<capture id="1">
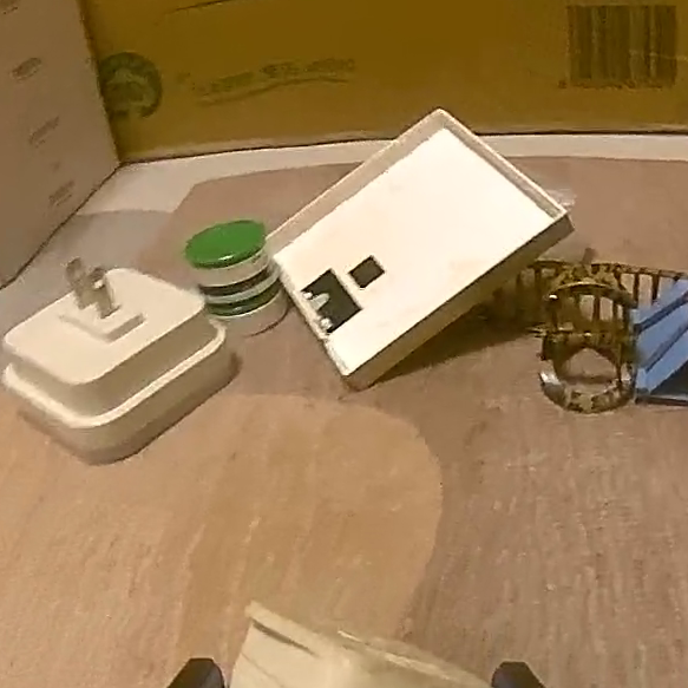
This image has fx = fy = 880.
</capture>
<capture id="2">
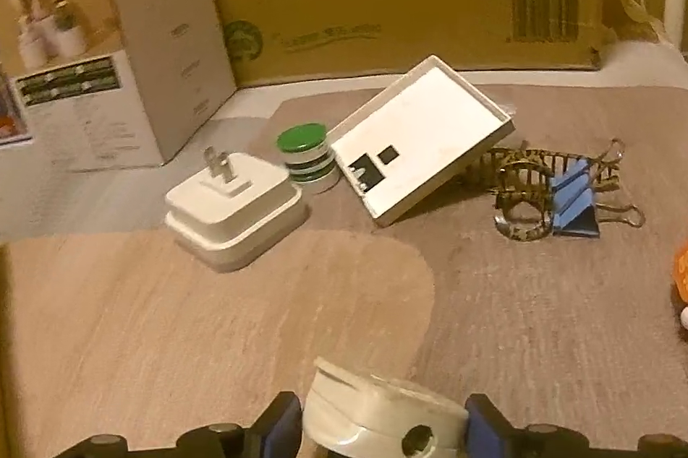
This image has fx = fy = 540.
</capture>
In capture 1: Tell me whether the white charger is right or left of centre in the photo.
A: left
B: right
A

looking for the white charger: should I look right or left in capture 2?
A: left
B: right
A

